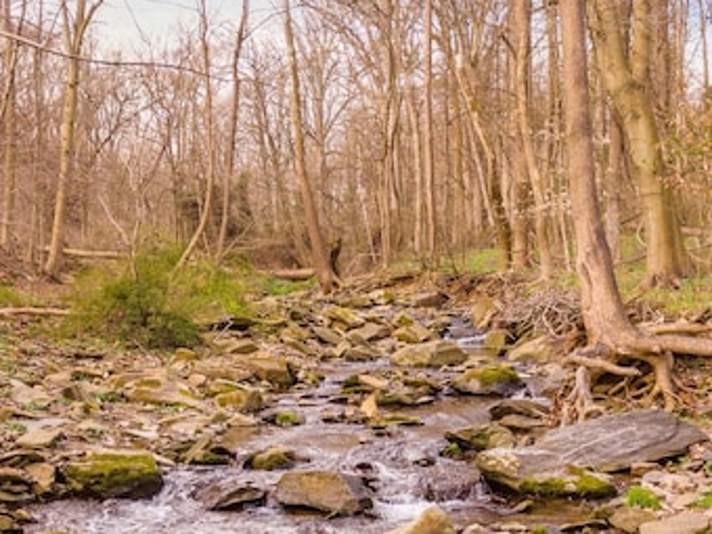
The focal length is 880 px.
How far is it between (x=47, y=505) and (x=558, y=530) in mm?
3950

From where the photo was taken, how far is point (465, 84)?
19879mm

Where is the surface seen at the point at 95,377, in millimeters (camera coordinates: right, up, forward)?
(-3199, -1371, 10825)

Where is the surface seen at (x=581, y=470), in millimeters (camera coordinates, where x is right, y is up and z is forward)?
(1926, -1739, 7417)

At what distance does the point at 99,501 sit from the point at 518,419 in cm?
445

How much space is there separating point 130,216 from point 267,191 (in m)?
6.58

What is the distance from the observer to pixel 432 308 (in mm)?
19377

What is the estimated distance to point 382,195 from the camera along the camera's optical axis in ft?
84.8

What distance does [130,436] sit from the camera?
8.65 m

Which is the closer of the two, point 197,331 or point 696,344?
point 696,344

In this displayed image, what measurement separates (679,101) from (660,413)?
760 centimetres

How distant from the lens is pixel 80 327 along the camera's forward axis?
13149 mm

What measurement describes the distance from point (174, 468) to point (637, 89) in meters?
9.48

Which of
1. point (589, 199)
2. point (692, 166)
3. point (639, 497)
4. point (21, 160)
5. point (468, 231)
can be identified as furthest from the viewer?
point (468, 231)

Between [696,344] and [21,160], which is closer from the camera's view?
[696,344]

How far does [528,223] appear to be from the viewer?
67.8 feet

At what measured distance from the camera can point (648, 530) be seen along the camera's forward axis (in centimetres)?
605

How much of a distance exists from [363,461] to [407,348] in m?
5.58

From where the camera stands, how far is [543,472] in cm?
741

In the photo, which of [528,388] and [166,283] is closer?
[528,388]

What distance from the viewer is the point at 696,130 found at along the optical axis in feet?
38.1

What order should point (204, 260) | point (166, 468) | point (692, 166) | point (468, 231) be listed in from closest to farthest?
1. point (166, 468)
2. point (692, 166)
3. point (204, 260)
4. point (468, 231)

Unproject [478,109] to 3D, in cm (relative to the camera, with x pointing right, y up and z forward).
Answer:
(271, 344, 1966)
